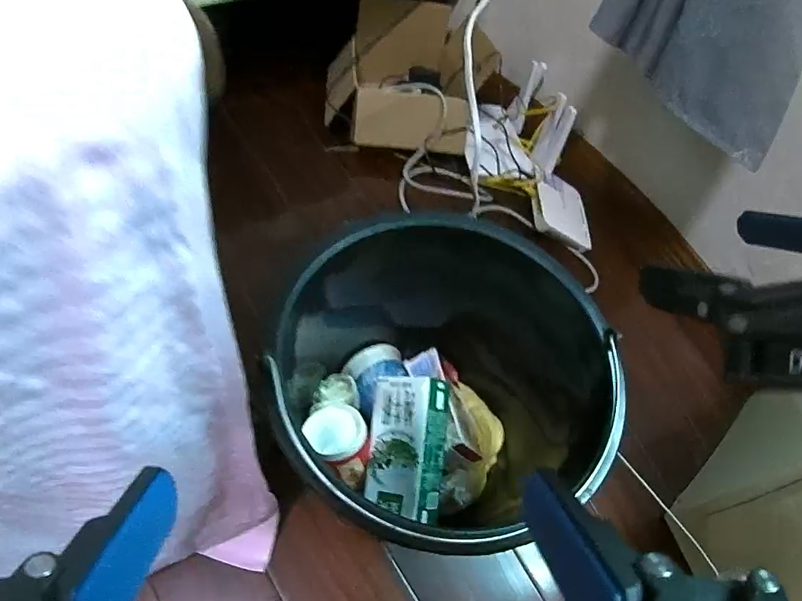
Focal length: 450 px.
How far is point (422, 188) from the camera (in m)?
0.691
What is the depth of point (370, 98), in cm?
64.7
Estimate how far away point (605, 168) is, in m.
0.694
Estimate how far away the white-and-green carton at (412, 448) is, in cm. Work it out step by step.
Actual span: about 6.3 cm
Opposite edges: (371, 444), (445, 452)
Span in pixels = sqrt((445 - 371)^2 + (452 - 444)^2) = 74 px
Depth = focal length * actual span / span in pixels = 450 * 6.3 / 74 = 38.3 cm
